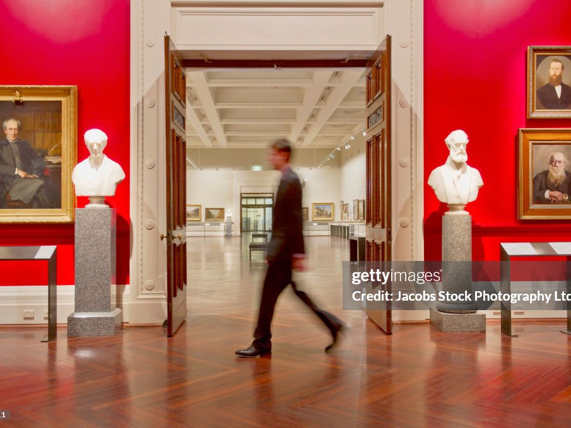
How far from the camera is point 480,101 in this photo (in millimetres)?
5522

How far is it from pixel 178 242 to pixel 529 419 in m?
3.56

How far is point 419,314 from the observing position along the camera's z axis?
5.36 meters

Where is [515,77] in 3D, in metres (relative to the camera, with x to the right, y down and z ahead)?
(2.70, -1.60, 5.54)

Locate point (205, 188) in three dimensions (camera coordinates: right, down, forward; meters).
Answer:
(-4.28, -1.35, 24.98)

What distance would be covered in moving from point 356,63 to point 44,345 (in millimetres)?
4607

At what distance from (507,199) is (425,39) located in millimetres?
2107

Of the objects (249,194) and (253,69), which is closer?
(253,69)

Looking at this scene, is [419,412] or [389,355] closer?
[419,412]

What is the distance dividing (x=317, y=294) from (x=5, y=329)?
4116 millimetres

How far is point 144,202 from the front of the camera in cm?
526

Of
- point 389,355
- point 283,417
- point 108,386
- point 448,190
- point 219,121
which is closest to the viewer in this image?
point 283,417

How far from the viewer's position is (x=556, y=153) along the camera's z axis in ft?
18.2

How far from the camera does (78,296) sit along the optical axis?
4.80 meters

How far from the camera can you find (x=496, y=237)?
554 centimetres

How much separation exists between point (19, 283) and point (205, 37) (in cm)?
350

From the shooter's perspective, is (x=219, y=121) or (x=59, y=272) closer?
(x=59, y=272)

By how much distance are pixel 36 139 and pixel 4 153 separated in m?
0.38

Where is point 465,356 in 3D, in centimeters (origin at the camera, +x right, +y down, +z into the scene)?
(153, 121, 399)

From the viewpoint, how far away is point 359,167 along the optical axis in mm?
20888

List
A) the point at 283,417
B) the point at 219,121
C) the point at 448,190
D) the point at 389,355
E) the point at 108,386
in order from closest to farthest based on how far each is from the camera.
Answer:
the point at 283,417, the point at 108,386, the point at 389,355, the point at 448,190, the point at 219,121

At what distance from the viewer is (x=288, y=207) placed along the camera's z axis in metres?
3.74

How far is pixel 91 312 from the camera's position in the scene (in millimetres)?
4779
